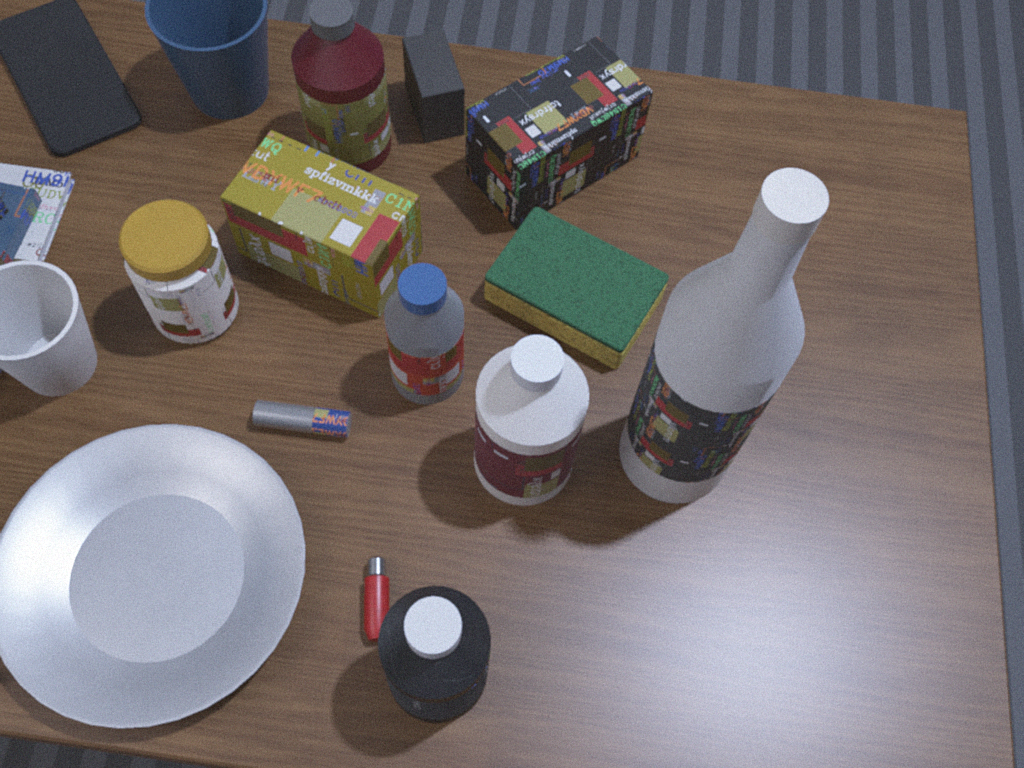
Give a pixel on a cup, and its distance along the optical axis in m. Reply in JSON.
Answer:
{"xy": [219, 69], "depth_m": 0.788}

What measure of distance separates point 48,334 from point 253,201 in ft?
0.59

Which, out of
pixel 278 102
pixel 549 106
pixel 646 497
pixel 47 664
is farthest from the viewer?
pixel 278 102

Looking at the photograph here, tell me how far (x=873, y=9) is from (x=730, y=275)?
5.007 ft

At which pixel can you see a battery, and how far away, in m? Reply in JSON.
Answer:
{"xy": [302, 418], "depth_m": 0.721}

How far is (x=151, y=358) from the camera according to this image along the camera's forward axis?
0.76 metres

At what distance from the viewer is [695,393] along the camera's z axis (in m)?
0.58

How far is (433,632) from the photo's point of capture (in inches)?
21.73

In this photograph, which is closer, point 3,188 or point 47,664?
point 47,664

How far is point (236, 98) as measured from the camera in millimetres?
827

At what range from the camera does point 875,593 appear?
703 millimetres

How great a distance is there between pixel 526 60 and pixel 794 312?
0.44 meters

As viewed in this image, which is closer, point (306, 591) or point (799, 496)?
point (306, 591)

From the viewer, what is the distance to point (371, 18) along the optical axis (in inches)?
69.72

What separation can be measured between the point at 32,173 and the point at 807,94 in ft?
2.06

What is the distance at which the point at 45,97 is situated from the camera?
84.3cm

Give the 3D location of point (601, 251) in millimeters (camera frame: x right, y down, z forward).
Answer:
(66, -97, 774)

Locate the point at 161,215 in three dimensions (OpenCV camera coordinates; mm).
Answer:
(-229, -110, 692)

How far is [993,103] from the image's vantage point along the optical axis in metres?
1.75
